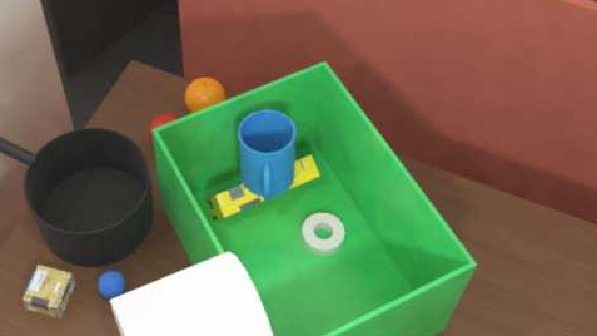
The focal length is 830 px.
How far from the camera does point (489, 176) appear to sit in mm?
1811

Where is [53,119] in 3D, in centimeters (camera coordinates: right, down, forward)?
(-54.2, -10.6, 179.9)

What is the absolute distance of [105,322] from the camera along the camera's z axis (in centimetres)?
128.7

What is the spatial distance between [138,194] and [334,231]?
340 millimetres

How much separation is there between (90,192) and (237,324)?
0.754 m

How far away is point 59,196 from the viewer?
1.401 m

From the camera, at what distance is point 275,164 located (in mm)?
1249

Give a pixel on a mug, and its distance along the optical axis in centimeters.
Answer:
(267, 167), 122.9 centimeters

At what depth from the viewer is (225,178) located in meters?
1.434

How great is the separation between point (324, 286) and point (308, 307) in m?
0.046

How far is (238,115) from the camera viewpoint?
1304 millimetres

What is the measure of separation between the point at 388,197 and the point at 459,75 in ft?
1.371

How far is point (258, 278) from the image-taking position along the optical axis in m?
1.343

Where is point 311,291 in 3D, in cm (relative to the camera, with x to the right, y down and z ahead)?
(1.9, 19.6, 133.7)

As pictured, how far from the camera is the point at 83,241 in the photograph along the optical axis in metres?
1.260

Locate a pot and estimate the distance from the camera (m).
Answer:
(81, 191), 1.409 m

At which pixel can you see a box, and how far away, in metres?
(49, 291), 1.271 metres
